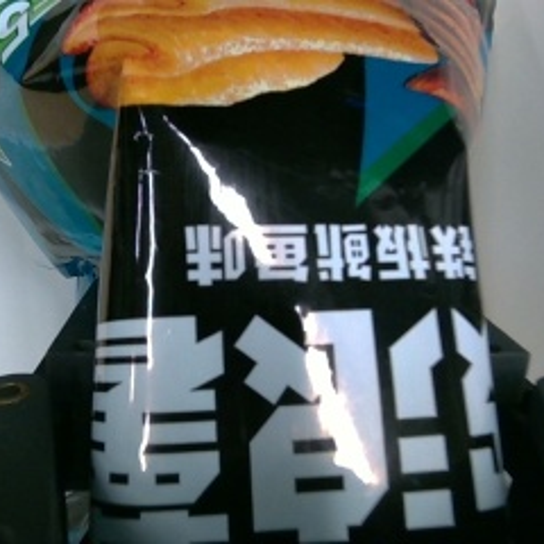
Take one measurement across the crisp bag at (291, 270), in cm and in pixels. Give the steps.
True size ≈ 5.0 cm
Opposite edges: (101, 277), (475, 264)
Apparent size = √((475 - 101)² + (277 - 264)²) = 374 px
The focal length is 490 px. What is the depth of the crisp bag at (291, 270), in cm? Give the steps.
Distance from the camera = focal length · true size / apparent size = 490 · 5.0 / 374 = 6.6 cm
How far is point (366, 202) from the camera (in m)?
0.065
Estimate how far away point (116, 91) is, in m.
0.070
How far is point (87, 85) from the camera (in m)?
0.072
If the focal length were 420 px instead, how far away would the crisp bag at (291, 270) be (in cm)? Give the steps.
Distance from the camera = focal length · true size / apparent size = 420 · 5.0 / 374 = 5.6 cm
